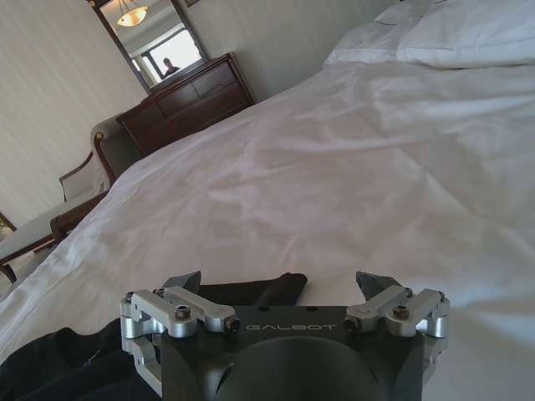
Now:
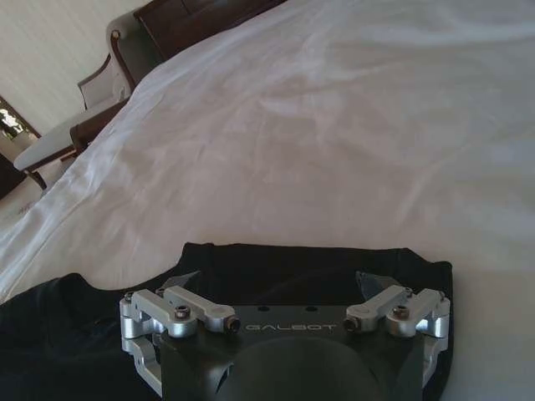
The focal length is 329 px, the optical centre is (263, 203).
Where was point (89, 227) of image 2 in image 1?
[72, 293]
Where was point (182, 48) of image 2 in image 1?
[159, 144]
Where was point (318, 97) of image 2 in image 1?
[245, 188]
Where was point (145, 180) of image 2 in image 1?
[119, 255]
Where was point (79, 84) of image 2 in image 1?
[61, 179]
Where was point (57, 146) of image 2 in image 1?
[34, 237]
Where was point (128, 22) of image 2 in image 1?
[111, 125]
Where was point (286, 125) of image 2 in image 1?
[222, 209]
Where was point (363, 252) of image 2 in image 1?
[254, 284]
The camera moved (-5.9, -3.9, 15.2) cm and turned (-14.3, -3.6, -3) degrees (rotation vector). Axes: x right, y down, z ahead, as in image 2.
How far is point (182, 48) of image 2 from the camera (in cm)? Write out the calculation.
Match in image 1: (159, 144)
Lens distortion: small
With the camera's turn undone = (159, 144) rotated by (14.3, 3.6, 3) degrees = (180, 50)
Disparity in x = 180 - 182 = -2 px, too small to triangulate
Depth ≈ 265.8 cm
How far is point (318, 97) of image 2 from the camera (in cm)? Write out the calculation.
Match in image 1: (245, 188)
Lens distortion: small
With the camera's turn undone = (245, 188) rotated by (14.3, 3.6, 3) degrees = (269, 103)
Disparity in x = 269 - 318 = -49 px
Pixels from centre = 269 - 263 = 6 px
Depth = (focal length * move right - pixels from centre * move ahead) / disparity = (329 * (-5.9) - 6 * 15.2) / (-49) = (-1941.1 - 91.2) / (-49) = -2032.3 / (-49) = 41.5 cm
